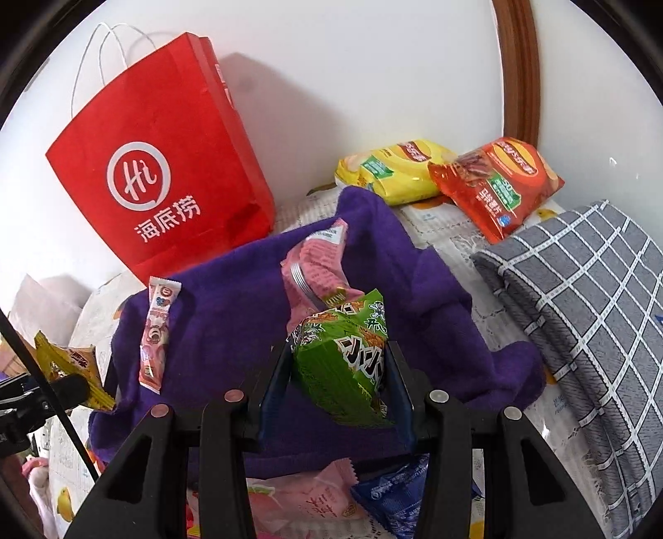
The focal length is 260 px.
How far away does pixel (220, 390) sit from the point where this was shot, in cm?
About 17.8 cm.
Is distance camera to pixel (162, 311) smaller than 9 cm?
No.
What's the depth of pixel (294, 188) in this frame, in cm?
About 38.2 cm.
